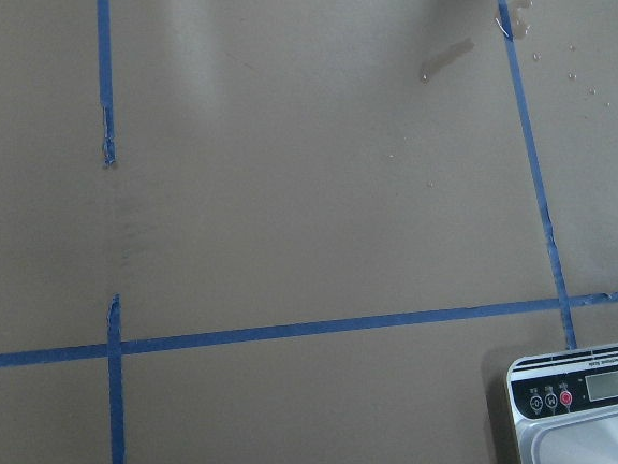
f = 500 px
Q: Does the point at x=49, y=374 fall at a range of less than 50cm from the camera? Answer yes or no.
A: yes
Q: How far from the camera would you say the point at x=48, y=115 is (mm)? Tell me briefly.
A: The z-distance from the camera to the point at x=48, y=115 is 406mm.
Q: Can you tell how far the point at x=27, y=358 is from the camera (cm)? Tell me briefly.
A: The depth of the point at x=27, y=358 is 36.3cm.
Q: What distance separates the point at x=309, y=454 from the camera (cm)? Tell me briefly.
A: The z-distance from the camera to the point at x=309, y=454 is 39.1cm.
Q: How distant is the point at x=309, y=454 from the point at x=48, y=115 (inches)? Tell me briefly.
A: The Euclidean distance from the point at x=48, y=115 to the point at x=309, y=454 measures 13.6in.
